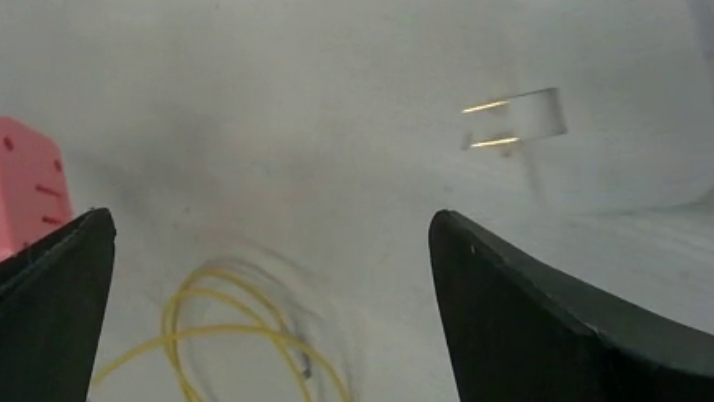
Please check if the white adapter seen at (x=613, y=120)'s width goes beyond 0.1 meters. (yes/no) No.
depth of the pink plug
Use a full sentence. In camera coordinates, the pink plug has a depth of 0.224 meters.
